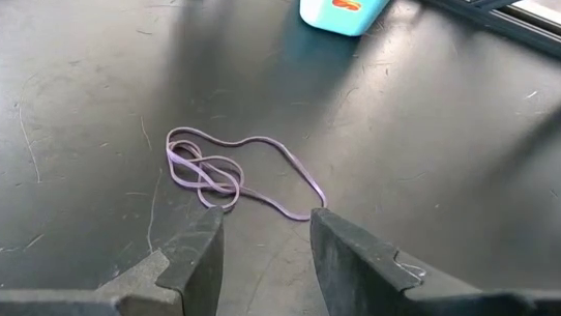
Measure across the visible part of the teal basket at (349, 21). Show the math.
True span: about 9.5 cm
Edge pixels: (300, 4), (385, 4)
Span in pixels = 385 - 300 = 85 px
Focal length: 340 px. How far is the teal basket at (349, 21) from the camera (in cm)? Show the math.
Depth = focal length * true span / span in pixels = 340 * 9.5 / 85 = 38.0 cm
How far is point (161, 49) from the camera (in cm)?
33.7
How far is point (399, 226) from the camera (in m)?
0.26
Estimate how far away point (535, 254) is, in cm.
27.1
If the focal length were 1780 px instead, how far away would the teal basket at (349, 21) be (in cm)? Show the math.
Depth = focal length * true span / span in pixels = 1780 * 9.5 / 85 = 198.9 cm
